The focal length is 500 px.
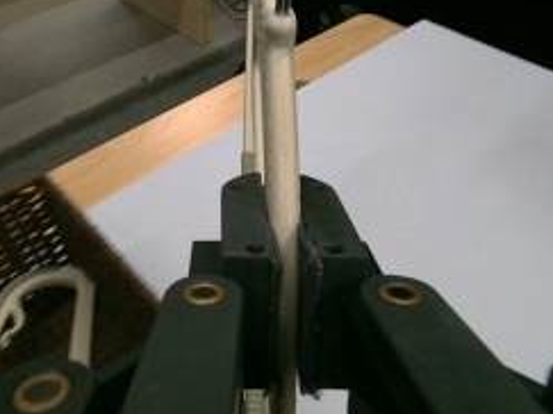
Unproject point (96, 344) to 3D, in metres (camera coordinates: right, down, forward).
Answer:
(-0.135, 0.103, 0.362)

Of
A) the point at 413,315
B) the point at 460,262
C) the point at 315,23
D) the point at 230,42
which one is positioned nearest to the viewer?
the point at 413,315

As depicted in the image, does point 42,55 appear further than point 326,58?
Yes

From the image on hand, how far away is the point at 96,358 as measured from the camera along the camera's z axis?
35.4cm

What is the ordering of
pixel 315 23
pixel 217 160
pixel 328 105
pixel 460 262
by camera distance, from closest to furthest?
pixel 460 262
pixel 217 160
pixel 328 105
pixel 315 23

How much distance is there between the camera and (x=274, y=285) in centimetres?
8.3

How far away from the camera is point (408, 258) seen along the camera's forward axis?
0.448 metres

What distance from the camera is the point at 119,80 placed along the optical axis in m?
1.667

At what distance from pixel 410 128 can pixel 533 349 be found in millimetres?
268

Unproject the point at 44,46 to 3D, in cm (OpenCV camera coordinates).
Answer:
(-90.1, -62.2, 180.2)

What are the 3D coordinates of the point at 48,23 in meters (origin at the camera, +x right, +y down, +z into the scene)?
(-0.943, -0.759, 1.923)

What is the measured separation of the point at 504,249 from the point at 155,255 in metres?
0.309

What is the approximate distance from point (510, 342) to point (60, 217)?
0.348 m

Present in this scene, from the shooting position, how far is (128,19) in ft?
6.456

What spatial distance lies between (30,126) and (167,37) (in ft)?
2.211

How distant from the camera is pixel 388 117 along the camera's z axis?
589 mm

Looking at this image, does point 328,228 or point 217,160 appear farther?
point 217,160

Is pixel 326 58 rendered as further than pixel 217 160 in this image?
Yes

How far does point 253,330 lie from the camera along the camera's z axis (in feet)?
0.269

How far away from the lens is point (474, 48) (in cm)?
70.6

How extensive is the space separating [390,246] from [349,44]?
38.9 cm

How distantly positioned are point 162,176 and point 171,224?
0.067 m

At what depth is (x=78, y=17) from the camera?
197.4cm
